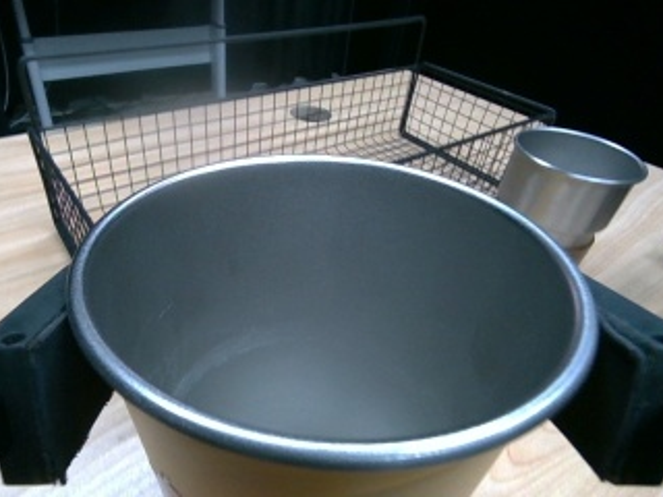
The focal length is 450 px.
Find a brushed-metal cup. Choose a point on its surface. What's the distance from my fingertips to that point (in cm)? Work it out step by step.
Where the fingertips would meet: pixel (305, 278), depth ≈ 11.4 cm
Brushed-metal cup: pixel (570, 177), depth ≈ 26.3 cm
Forward = object depth − fingertip depth = 26.3 − 11.4 = 14.9 cm
Right of the fingertips ≈ 16.9 cm
Down from the fingertips ≈ -5.0 cm
Straight-line distance = √(forward² + right² + down²) = √(14.9² + 16.9² + (-5.0)²) = 23.1 cm
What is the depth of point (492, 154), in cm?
47.6
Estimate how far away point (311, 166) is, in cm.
10.2
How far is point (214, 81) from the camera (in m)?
1.933
